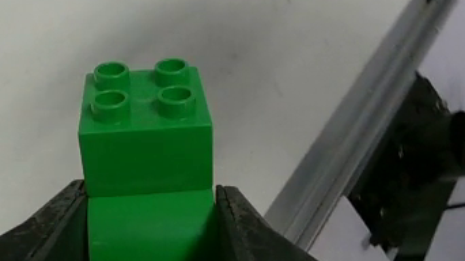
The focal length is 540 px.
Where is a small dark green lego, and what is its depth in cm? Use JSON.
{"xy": [147, 121], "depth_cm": 12.8}
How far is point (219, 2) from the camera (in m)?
0.45
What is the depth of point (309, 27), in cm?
50.6
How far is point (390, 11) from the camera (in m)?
0.60
